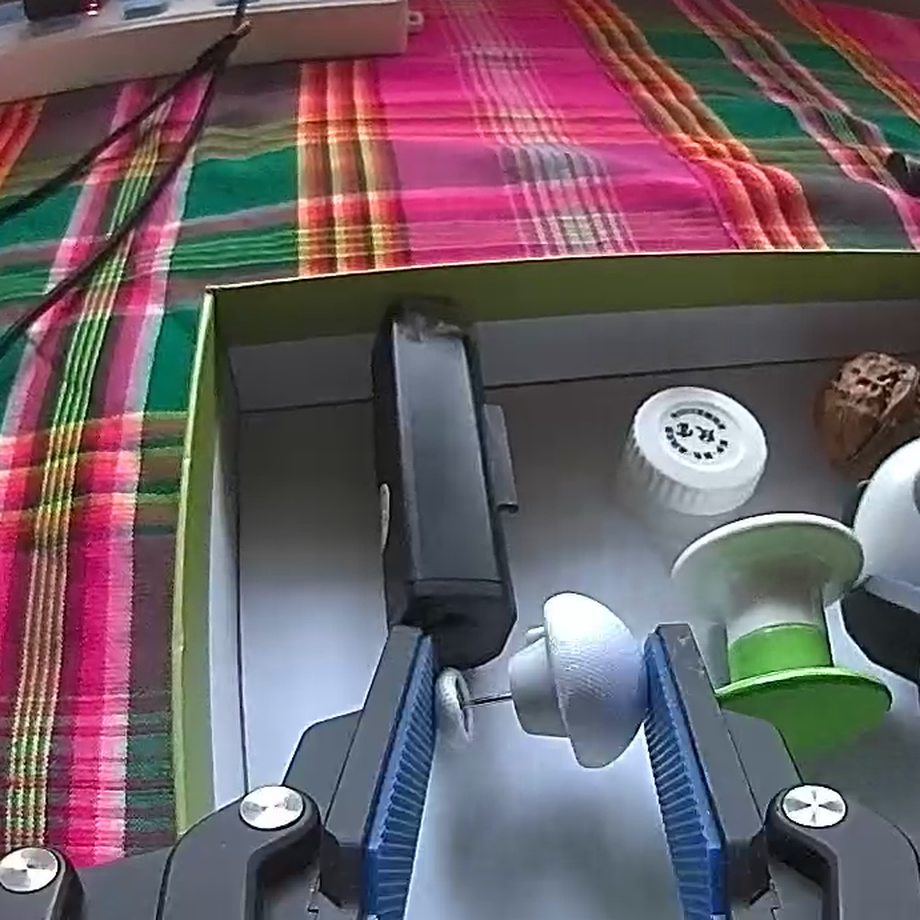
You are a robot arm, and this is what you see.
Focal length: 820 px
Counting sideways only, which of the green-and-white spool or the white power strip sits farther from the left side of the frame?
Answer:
the green-and-white spool
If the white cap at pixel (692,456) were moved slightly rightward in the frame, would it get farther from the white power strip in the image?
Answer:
yes
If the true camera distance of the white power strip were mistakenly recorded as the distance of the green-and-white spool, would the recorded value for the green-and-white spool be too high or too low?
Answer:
too high
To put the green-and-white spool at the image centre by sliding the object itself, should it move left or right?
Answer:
left
